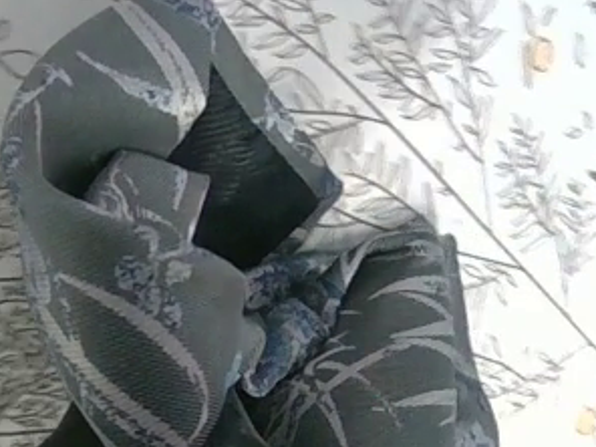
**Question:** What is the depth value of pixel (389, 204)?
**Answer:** It's 7.6 in away.

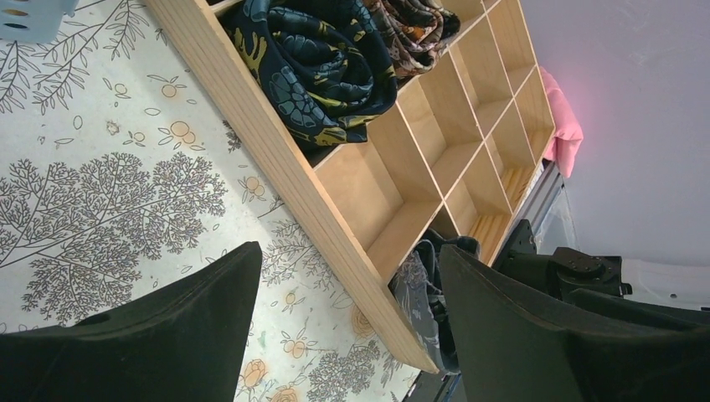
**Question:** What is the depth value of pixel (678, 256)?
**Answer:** It's 26.9 in away.

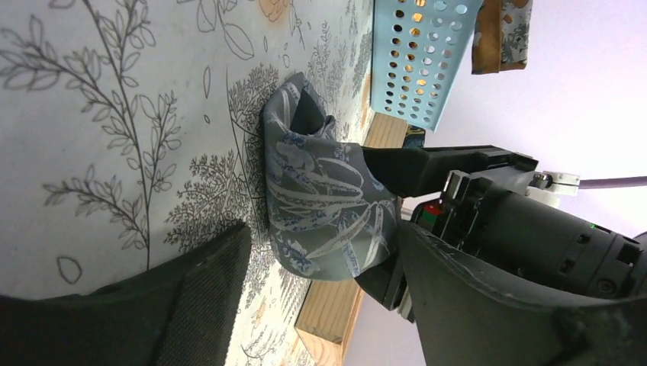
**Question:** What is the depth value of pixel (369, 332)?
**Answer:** It's 30.1 in away.

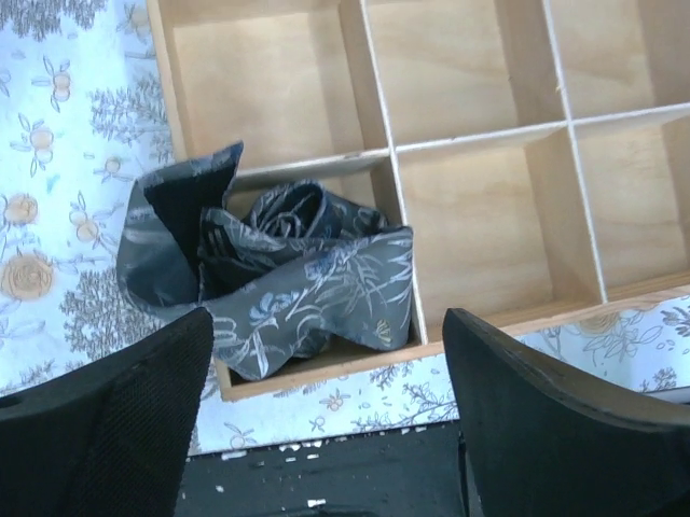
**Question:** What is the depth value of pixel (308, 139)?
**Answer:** It's 11.8 in away.

